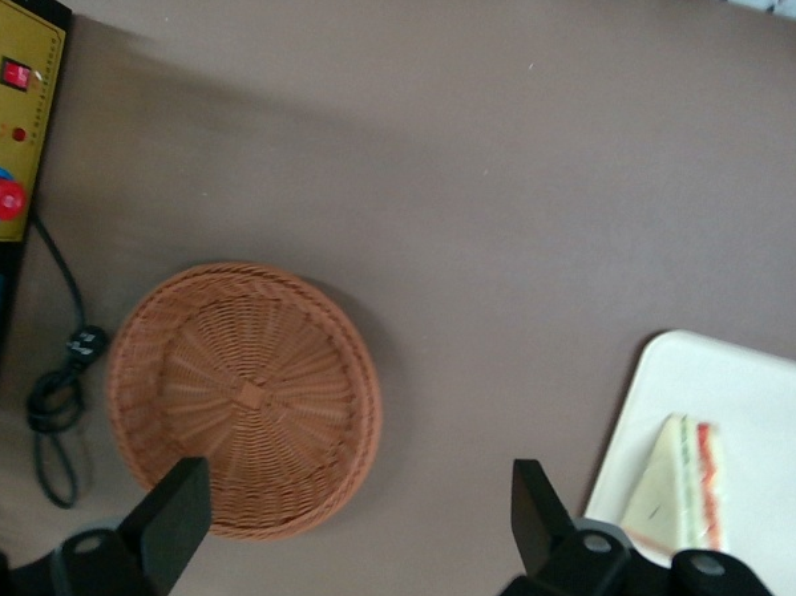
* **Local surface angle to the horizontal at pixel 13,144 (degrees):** 89
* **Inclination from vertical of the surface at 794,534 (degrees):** 90
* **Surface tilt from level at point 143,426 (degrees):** 59
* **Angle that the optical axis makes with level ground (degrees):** 81
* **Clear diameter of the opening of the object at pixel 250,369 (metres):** 0.270
